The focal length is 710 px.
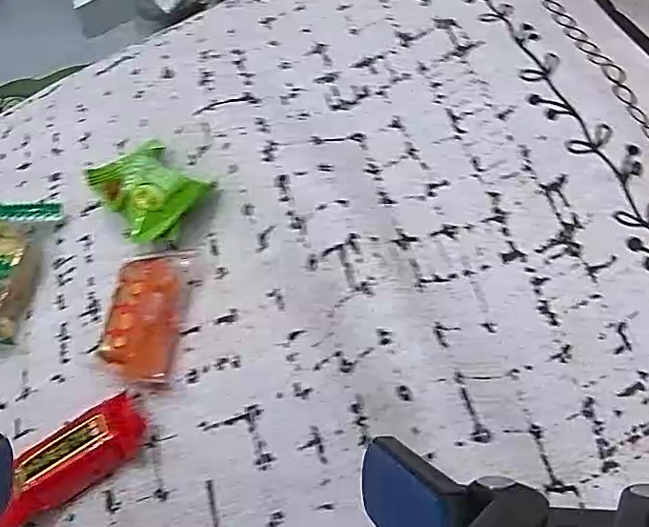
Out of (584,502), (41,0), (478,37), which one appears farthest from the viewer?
(41,0)

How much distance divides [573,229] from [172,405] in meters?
0.17

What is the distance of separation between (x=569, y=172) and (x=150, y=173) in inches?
6.96

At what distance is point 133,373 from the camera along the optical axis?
26.2cm

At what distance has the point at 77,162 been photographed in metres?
0.37

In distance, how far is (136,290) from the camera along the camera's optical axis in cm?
27.7

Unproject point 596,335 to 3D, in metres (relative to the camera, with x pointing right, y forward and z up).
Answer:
(0.094, 0.231, -0.024)

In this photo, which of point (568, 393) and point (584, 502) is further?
point (568, 393)

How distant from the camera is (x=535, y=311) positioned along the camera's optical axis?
24.6 cm

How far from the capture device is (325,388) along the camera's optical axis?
0.829 feet

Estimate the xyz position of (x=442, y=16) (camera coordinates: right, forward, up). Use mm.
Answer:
(62, 335, 120)

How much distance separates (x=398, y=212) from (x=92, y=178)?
0.14 meters

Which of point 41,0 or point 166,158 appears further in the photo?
point 41,0

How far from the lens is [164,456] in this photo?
0.26 m

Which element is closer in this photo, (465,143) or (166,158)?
(465,143)

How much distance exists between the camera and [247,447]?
9.89 inches

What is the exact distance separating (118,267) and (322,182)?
10.2 centimetres

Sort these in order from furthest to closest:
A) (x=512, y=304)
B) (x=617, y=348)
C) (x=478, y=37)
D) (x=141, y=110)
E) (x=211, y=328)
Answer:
(x=141, y=110) > (x=478, y=37) > (x=211, y=328) > (x=512, y=304) > (x=617, y=348)

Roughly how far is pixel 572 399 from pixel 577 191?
82 millimetres

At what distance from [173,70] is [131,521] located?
0.24 metres

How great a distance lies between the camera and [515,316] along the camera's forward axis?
24.8cm

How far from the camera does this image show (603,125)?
26.8 centimetres

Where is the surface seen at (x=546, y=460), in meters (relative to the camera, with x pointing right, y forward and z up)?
(0.072, 0.212, -0.061)
